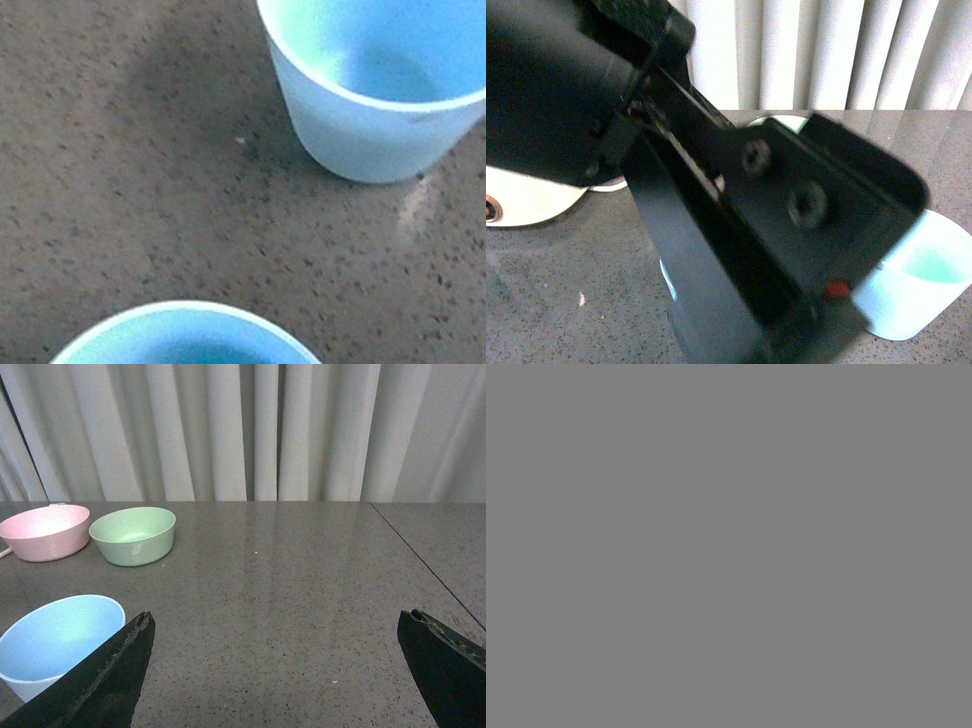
Quick one: depth of the spot at 52,221? Answer in a sentence.

Along the camera's viewing axis, the spot at 52,221 is 25.5 cm out.

Give me the range from the camera to the spot at 210,142. Answer in a sentence.

In this image, the depth of the spot at 210,142 is roughly 26.2 cm.

Which of these is closer to the viewer: the spot at 24,186 or the spot at 317,125? Answer in a sentence.

Looking at the spot at 24,186 and the spot at 317,125, what sits nearer the lens is the spot at 317,125.

What's the depth of the spot at 142,227 in this frame? Answer in a sentence.

In this image, the depth of the spot at 142,227 is roughly 25.3 cm.

How far is the spot at 60,142 from me, looking through this camera? Answer in a sentence.

Looking through the camera, the spot at 60,142 is about 26.5 cm away.

Is the spot at 370,344 nearer than 10 cm to the camera or not? Yes or no?

no

